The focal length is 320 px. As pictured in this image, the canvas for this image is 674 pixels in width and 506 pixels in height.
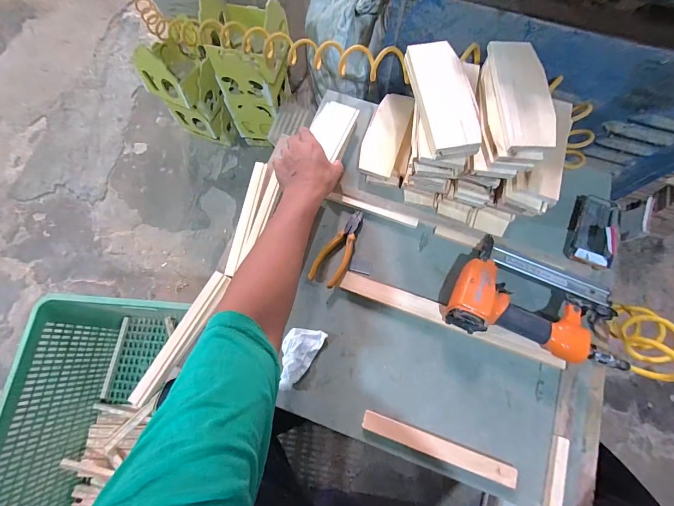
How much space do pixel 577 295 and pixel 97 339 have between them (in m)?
1.13

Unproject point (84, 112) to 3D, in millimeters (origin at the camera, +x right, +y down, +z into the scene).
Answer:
(-968, -541, 1212)

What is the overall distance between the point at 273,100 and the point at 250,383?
0.87 meters

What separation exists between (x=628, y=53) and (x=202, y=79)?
978 mm

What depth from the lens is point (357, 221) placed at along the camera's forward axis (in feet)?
1.89

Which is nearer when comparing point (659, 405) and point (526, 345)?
point (526, 345)

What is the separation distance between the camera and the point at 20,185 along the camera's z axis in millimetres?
1120

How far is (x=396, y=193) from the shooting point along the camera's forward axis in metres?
0.60

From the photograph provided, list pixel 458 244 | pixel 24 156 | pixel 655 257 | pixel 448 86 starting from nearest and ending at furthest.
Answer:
1. pixel 448 86
2. pixel 458 244
3. pixel 655 257
4. pixel 24 156

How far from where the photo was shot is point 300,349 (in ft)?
1.64

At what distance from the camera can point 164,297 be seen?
3.373 feet

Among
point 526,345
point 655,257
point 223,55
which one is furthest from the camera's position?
point 655,257

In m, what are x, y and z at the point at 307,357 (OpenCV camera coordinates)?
(-0.047, 0.167, 0.505)

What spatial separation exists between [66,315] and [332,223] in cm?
72.0

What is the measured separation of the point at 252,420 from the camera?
259 mm

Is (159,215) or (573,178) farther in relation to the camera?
(159,215)

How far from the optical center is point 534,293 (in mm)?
553

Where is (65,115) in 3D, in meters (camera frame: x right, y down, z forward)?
(-1.038, -0.527, 1.208)

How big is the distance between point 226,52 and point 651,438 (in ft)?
5.28

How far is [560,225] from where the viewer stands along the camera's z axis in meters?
0.60

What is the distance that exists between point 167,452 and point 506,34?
0.69m

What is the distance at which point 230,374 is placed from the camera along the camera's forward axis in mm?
272

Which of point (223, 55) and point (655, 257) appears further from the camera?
point (655, 257)
